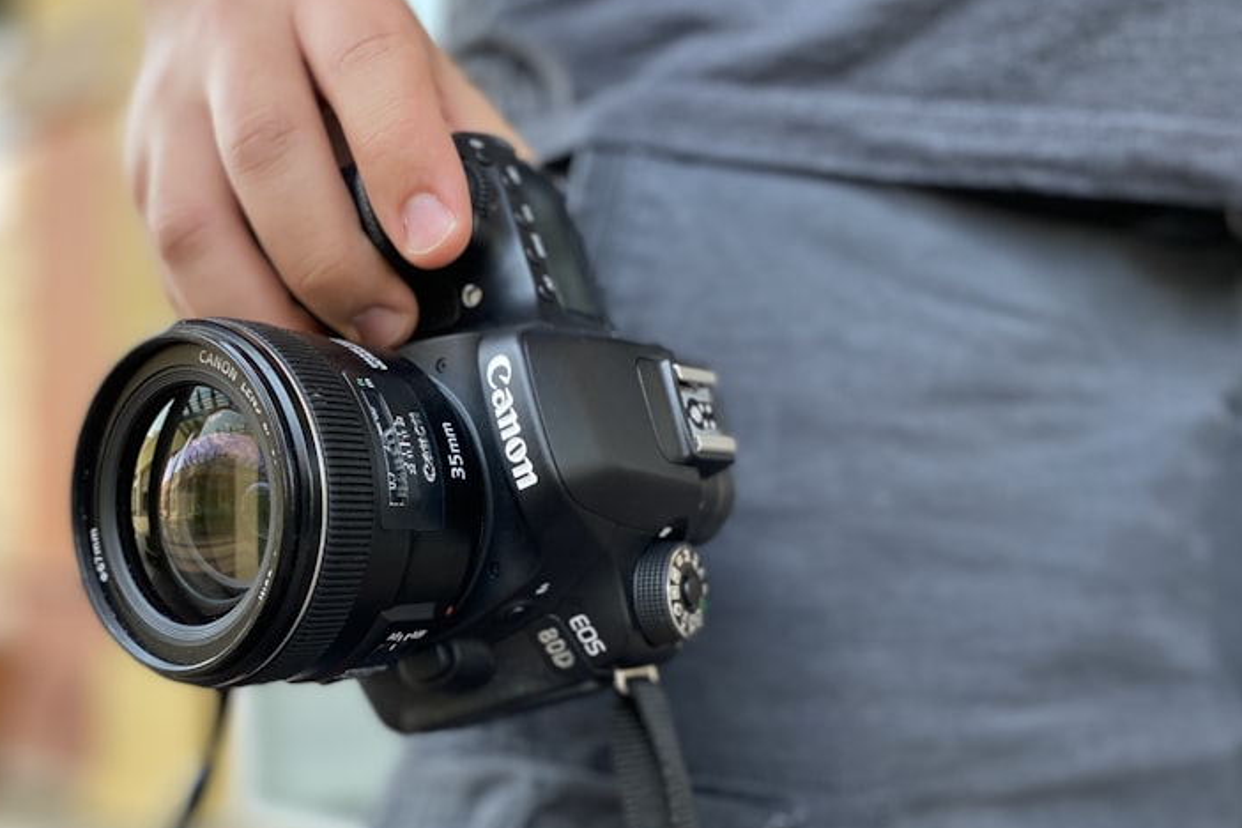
> The camera lens seen at 271,503 from the lens front glass element seen at 200,503, distance?
[A] 0.031 meters
[B] 0.108 meters
[C] 0.202 meters
[D] 0.058 meters
A
> The surface at 1073,664 from the lens focus ring seen at 335,503, distance?
[A] 0.166 meters
[B] 0.083 meters
A
> The black dslr camera seen at 411,485 from the surface at 1149,460, distance?
[A] 0.109 meters
[B] 0.159 meters
B
> The surface at 692,20 from the surface at 556,611, distance?
[A] 0.062 meters
[B] 0.134 meters
B
> Estimate how far from the lens the camera lens seen at 271,503 is.
[A] 0.773 meters
[B] 0.443 meters
B
